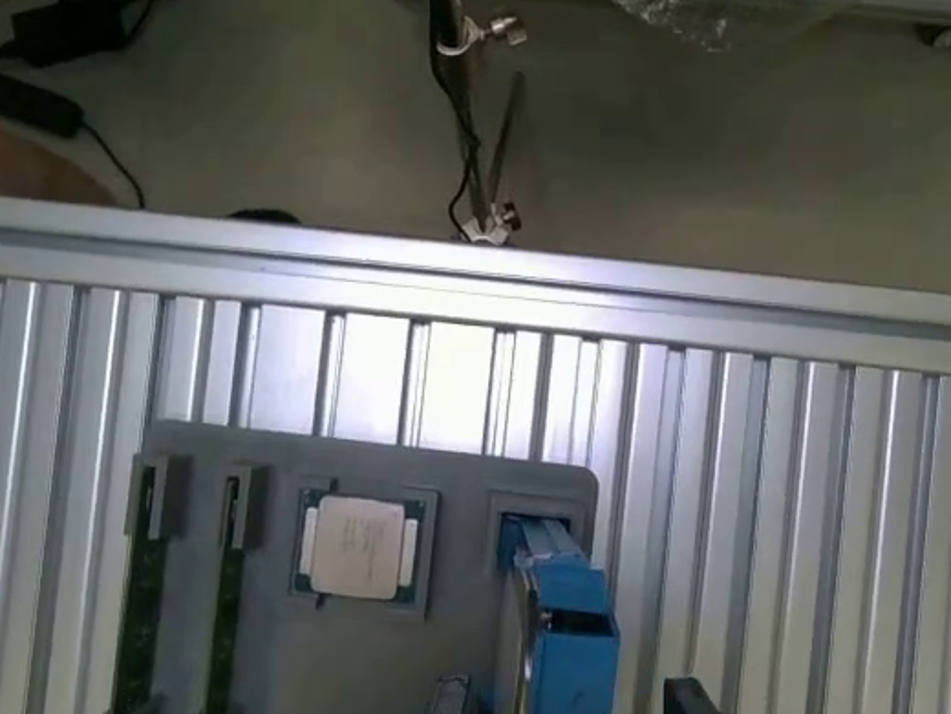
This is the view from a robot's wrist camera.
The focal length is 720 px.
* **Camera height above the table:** 329 mm.
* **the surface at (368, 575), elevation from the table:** 21 mm.
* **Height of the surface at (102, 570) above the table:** 0 mm.
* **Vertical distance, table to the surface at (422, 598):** 17 mm.
